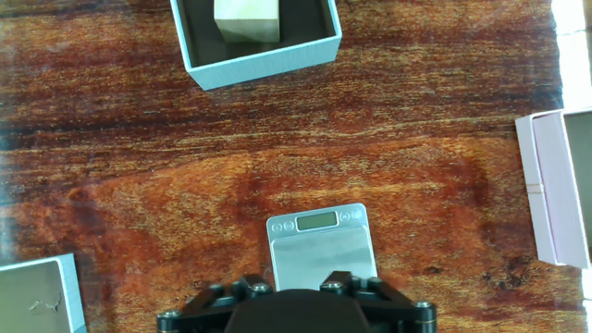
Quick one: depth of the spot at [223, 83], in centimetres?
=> 44.5cm
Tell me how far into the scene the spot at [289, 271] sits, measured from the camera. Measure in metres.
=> 0.434m
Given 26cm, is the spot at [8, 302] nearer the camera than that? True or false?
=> false
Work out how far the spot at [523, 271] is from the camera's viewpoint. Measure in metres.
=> 0.450m
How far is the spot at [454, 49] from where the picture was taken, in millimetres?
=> 460mm
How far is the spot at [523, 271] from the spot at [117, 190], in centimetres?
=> 44.5cm
